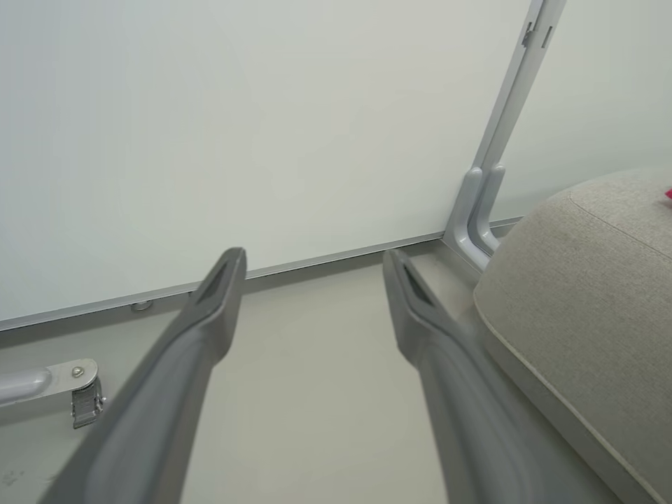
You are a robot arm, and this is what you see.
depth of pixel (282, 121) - 465 millimetres
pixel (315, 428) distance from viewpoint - 493 millimetres
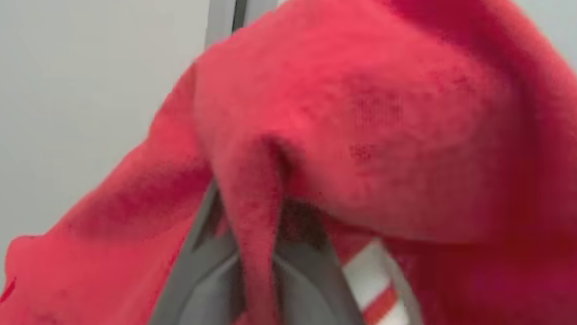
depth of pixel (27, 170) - 601 millimetres
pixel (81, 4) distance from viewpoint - 539 millimetres
